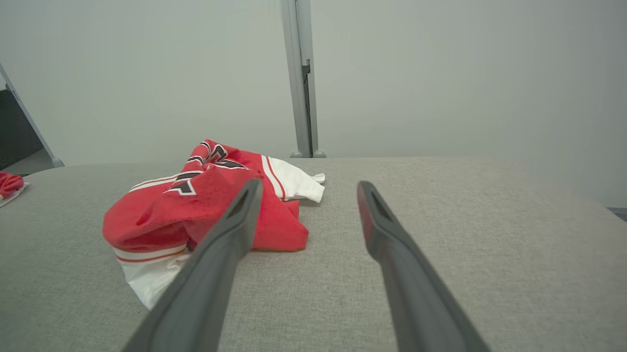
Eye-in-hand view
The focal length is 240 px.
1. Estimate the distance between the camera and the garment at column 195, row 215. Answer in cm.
18.1 cm
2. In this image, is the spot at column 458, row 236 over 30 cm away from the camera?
no
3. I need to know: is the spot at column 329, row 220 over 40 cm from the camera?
no
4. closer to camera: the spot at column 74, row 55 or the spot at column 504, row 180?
the spot at column 504, row 180
